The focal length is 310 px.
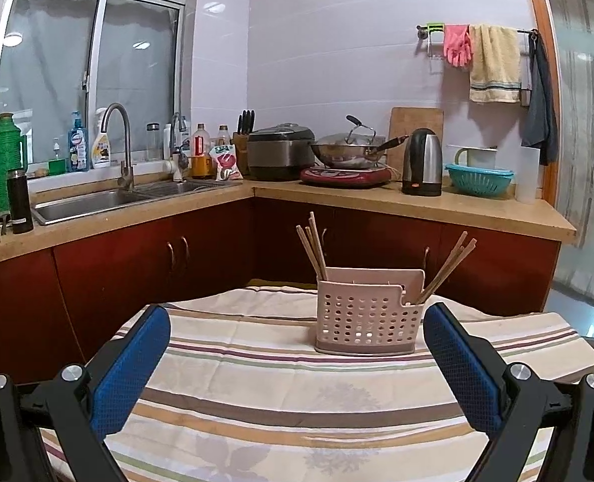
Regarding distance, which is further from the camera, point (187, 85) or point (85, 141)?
point (187, 85)

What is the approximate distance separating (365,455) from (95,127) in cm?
155.3

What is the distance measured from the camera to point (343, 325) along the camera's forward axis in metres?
0.505

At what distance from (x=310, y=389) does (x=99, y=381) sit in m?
0.427

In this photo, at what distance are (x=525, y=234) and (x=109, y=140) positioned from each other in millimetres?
1652

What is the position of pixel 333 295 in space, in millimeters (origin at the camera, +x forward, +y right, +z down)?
(489, 59, 88)

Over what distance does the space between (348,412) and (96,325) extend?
0.729 meters

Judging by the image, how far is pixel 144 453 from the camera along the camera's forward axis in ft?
0.967

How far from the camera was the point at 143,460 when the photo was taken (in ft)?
0.932

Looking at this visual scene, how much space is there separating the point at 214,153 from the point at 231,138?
18.5 centimetres

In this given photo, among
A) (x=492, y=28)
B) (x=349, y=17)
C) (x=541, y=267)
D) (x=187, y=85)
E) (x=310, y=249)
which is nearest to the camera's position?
(x=310, y=249)

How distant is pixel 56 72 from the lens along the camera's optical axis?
3.113ft

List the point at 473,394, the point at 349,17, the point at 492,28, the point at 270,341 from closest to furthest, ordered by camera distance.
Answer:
the point at 473,394 < the point at 270,341 < the point at 492,28 < the point at 349,17

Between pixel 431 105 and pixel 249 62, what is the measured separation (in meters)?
1.184

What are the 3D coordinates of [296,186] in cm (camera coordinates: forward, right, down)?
(115.6, -0.3, -20.6)

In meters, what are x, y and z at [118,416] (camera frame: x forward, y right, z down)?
(0.070, -0.053, 0.053)

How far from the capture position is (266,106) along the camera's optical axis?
173.7cm

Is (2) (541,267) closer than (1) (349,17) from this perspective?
Yes

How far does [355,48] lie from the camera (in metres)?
1.333

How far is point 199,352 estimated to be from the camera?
1.705 feet

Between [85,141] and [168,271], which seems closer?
[168,271]

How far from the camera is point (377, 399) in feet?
1.353

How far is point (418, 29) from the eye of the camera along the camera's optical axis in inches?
42.28
